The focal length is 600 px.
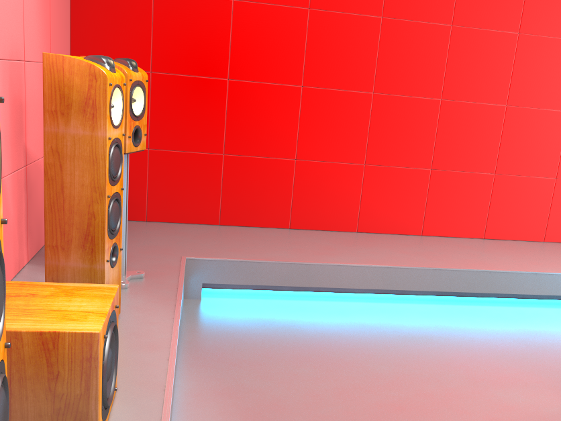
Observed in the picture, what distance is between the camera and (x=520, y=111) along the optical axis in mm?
4287

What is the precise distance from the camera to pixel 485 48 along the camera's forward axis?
4157 millimetres

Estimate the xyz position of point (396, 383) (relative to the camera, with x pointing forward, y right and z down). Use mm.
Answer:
(2650, 523, 779)

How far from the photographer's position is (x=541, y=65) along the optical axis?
423cm

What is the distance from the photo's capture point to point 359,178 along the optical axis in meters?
4.25

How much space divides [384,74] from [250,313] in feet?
6.30

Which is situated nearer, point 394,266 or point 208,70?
point 394,266

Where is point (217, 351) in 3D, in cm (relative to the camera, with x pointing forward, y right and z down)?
(282, -30, 67)

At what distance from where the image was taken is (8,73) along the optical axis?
2.66 m

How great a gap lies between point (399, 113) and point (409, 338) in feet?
5.63

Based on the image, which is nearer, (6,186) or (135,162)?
(6,186)

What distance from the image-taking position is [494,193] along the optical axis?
4.41m

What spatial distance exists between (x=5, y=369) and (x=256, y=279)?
2.48 meters

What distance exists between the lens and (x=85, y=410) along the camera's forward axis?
1.57 meters

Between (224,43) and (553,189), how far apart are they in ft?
8.72

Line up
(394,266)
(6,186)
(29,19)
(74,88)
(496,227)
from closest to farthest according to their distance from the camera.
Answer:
(74,88) → (6,186) → (29,19) → (394,266) → (496,227)

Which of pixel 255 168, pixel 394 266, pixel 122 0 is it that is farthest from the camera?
pixel 255 168

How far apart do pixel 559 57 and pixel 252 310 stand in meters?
2.86

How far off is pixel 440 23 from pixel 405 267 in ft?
5.69

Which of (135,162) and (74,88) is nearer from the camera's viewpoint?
(74,88)

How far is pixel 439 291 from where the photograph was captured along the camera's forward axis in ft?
12.7

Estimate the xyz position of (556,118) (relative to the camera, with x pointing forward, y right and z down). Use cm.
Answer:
(433, 203, -68)

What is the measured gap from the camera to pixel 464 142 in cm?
429
